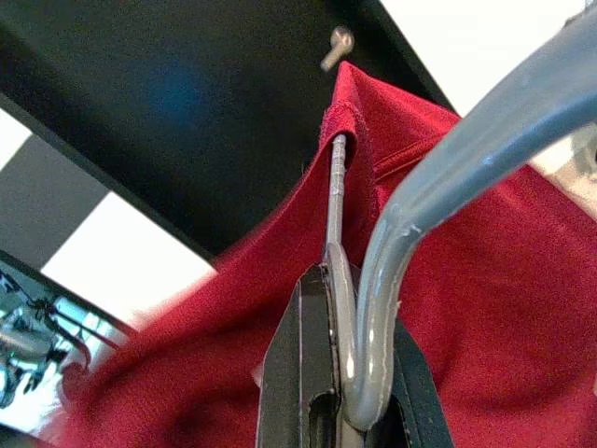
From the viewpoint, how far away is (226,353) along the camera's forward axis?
0.096 meters

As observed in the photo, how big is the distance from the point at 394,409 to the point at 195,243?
3.275 ft

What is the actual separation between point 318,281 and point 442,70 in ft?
3.284

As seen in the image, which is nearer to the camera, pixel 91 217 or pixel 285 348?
pixel 285 348

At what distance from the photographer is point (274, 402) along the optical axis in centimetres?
6.1

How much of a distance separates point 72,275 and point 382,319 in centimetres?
113.8

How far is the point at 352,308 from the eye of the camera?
0.073 meters

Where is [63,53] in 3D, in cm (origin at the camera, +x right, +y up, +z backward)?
(-50.7, 36.3, -82.7)

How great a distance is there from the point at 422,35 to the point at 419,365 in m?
0.991

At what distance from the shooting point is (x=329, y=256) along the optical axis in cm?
8.6

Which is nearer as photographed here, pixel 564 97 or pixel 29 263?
pixel 564 97

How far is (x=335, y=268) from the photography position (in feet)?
0.267

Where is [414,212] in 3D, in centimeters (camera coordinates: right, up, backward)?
(1.7, 0.1, -5.3)

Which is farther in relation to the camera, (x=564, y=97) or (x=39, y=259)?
(x=39, y=259)

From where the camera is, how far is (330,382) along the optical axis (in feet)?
0.206

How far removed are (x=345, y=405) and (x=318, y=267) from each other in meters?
0.031

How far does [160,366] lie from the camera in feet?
0.291

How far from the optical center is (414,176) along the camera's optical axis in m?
0.054

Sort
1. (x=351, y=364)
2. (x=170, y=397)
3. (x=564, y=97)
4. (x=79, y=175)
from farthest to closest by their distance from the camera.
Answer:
(x=79, y=175) → (x=170, y=397) → (x=351, y=364) → (x=564, y=97)

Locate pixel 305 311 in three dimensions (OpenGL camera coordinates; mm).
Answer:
(2, -18, -75)

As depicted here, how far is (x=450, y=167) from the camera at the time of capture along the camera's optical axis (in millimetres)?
49

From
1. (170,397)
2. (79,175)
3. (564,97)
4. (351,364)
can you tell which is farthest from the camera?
(79,175)
